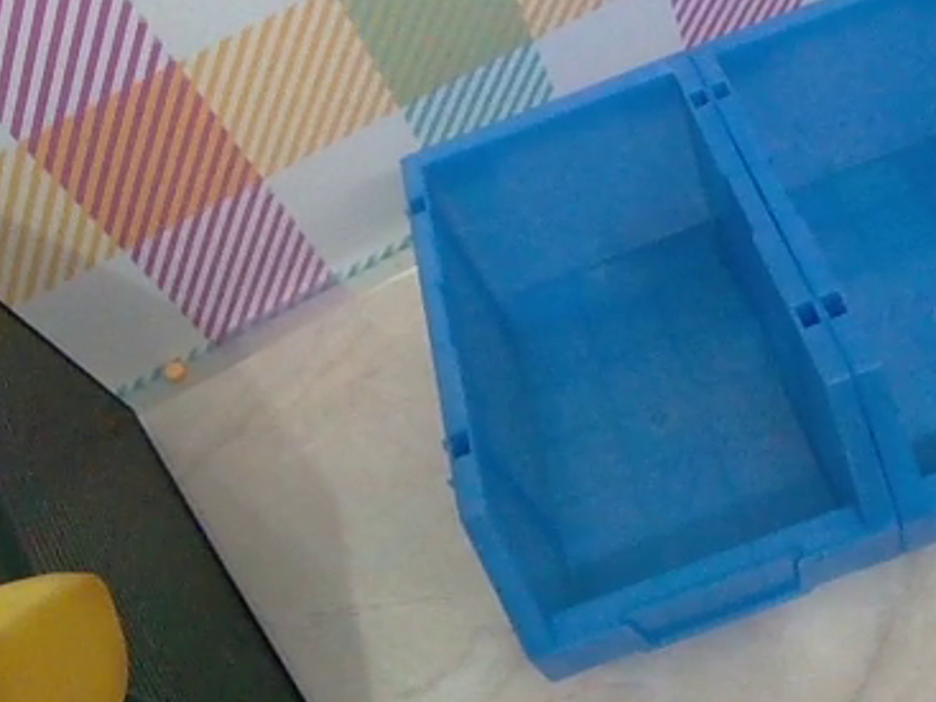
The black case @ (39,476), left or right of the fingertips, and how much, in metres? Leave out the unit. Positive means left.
0.201
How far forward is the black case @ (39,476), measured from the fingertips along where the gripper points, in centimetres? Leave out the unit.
21.1
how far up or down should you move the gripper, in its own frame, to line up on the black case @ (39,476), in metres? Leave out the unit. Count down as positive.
0.152
